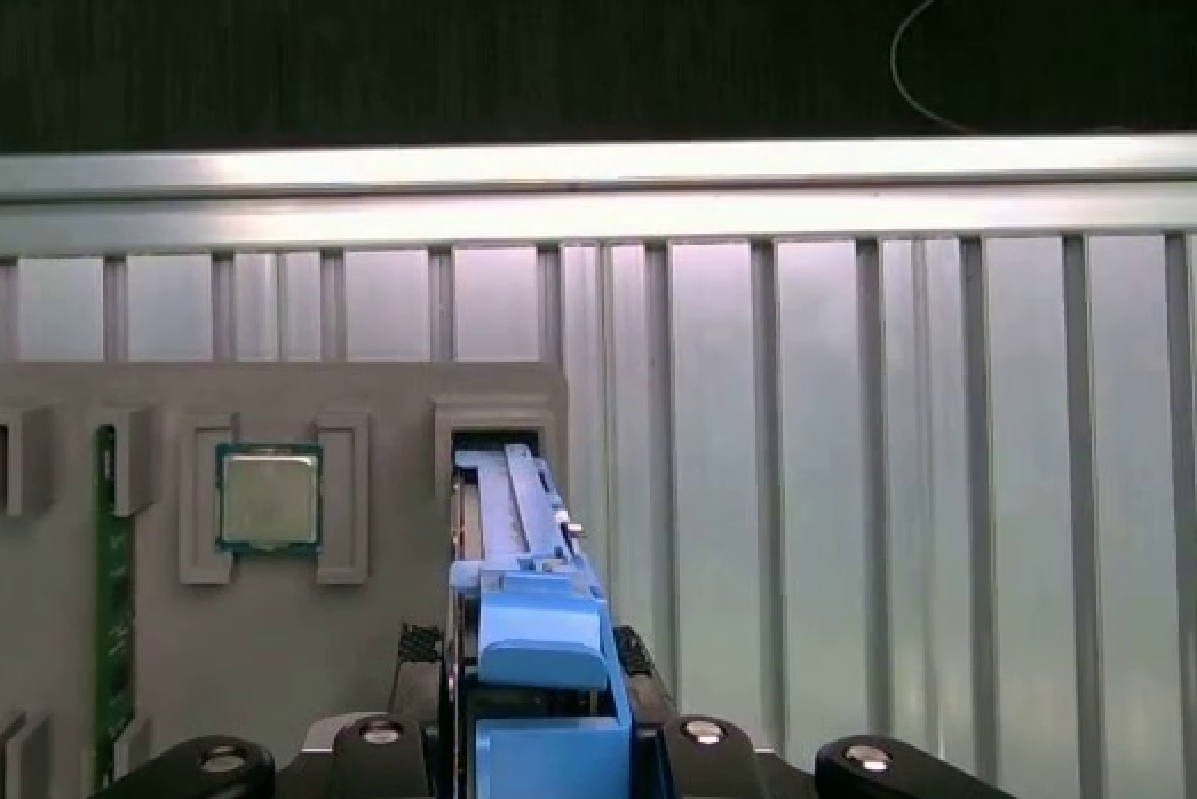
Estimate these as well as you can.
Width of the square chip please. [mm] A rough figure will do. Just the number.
34
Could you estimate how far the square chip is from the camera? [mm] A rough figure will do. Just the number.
307
